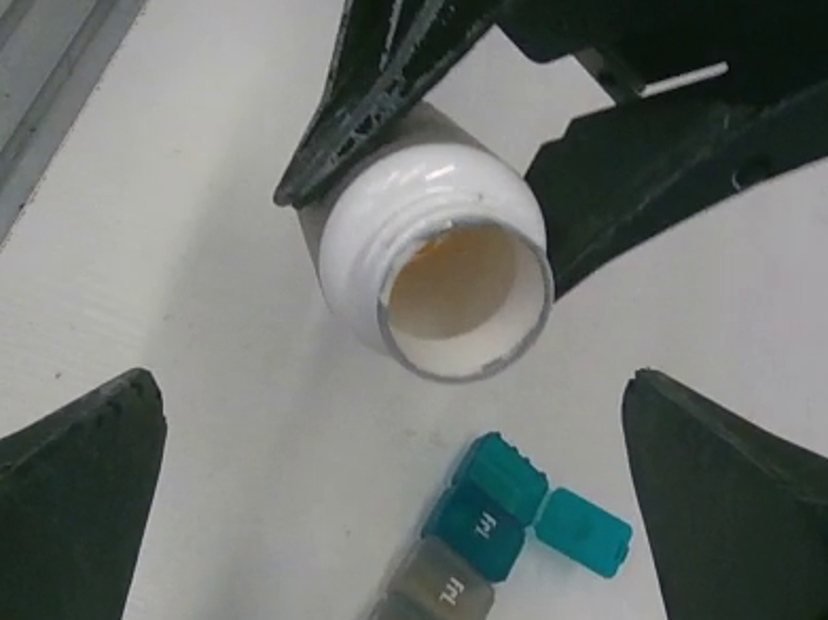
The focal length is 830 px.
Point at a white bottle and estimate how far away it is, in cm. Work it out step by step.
Position in the image: (426, 246)
Edges: (358, 171), (524, 349)
Size in the image = sqrt((524 - 358)^2 + (349 - 171)^2) = 243 px
Physical size ≈ 4.9 cm
Distance from the camera = focal length * physical size / size in the image = 830 * 4.9 / 243 = 16.7 cm
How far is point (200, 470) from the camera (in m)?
0.326
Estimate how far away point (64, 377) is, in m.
0.315
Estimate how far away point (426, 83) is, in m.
0.167
